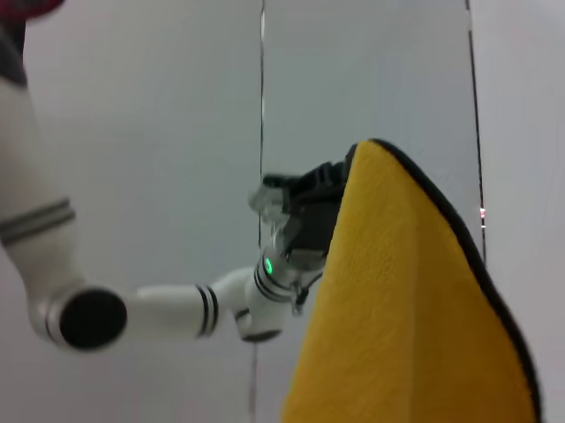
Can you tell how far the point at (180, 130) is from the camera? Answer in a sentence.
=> The point at (180, 130) has a depth from the camera of 85.5 cm.
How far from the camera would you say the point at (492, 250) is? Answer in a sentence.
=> The distance between the lens and the point at (492, 250) is 90.1 cm.
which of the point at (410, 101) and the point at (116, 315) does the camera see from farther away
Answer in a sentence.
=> Looking at the point at (410, 101) and the point at (116, 315), the one further back is the point at (410, 101).
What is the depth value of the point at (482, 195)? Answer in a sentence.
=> The z-distance from the camera to the point at (482, 195) is 92.7 cm.
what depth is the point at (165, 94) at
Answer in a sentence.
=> The distance from the camera to the point at (165, 94) comes out to 86.2 cm.
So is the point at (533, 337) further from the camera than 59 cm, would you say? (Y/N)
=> Y.
